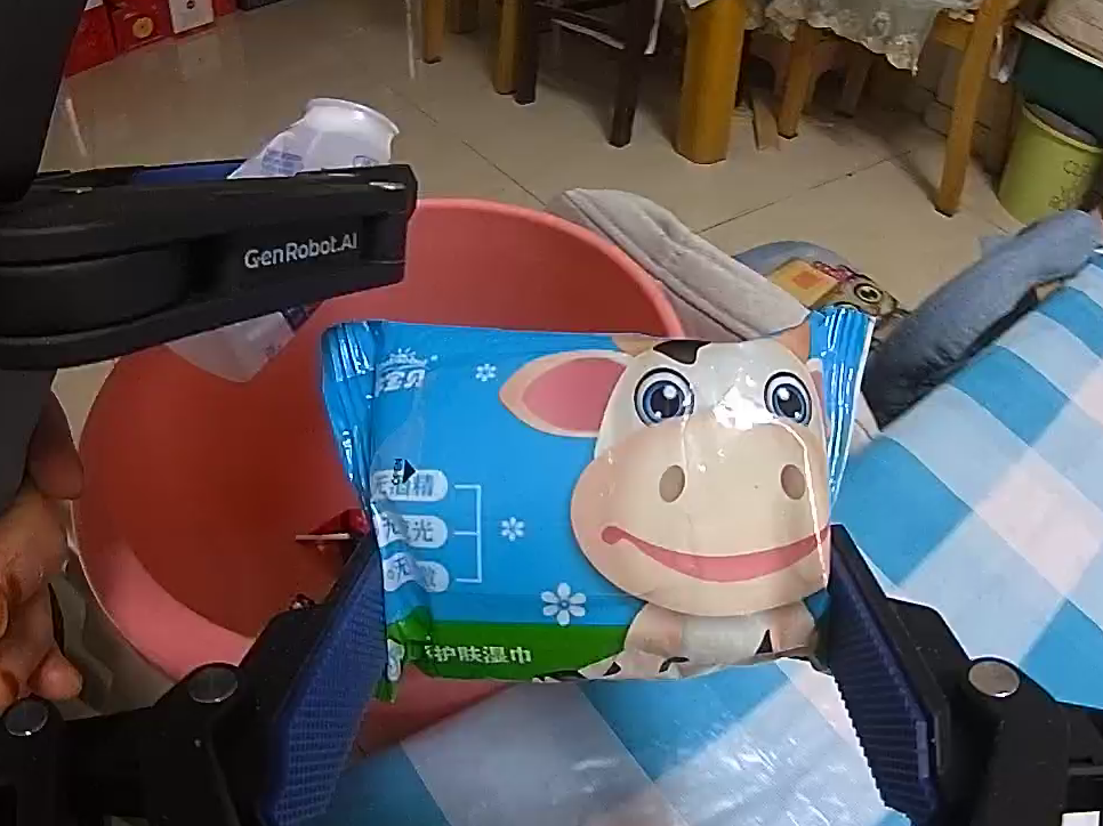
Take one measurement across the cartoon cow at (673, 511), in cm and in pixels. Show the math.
Physical span ≈ 5.2 cm
Opposite edges: (656, 341), (690, 669)
Span in the image = √((690 - 656)² + (669 - 341)²) = 330 px
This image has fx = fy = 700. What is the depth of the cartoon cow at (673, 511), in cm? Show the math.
Depth = focal length × physical span / span in the image = 700 × 5.2 / 330 = 11.0 cm
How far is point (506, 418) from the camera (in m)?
0.109
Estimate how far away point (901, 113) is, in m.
1.708
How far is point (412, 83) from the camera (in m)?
1.676
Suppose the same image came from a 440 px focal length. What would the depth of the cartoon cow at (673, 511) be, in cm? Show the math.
Depth = focal length × physical span / span in the image = 440 × 5.2 / 330 = 6.9 cm
